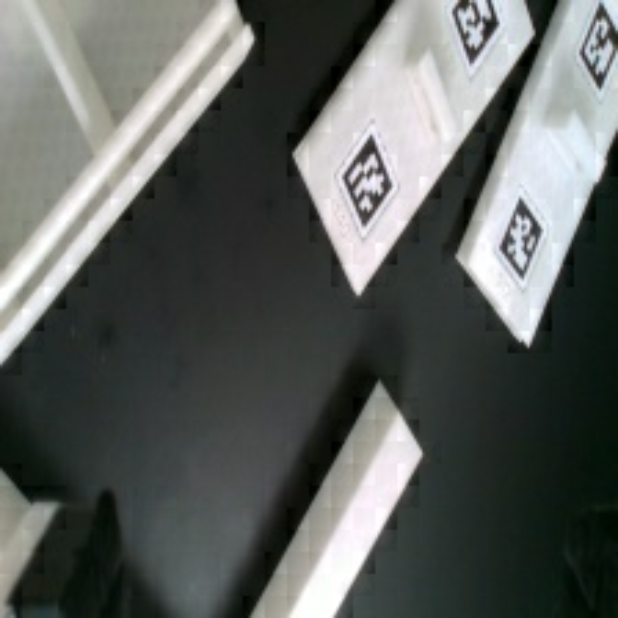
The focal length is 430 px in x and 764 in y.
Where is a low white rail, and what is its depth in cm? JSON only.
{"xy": [360, 511], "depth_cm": 22.9}
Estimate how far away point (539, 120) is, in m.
0.24
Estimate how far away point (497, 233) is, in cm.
24.6
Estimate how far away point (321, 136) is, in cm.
21.9
